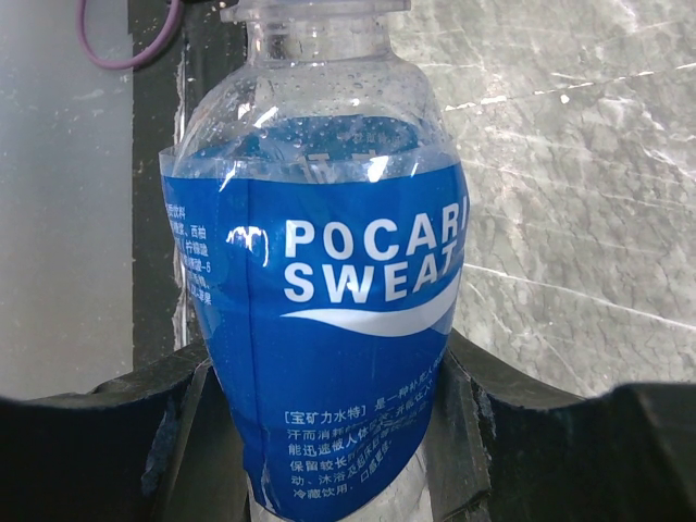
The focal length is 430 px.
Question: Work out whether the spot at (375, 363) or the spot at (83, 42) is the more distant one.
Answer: The spot at (83, 42).

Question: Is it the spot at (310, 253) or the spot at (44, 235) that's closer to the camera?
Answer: The spot at (310, 253).

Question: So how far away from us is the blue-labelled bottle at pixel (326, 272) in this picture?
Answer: 0.065 m.

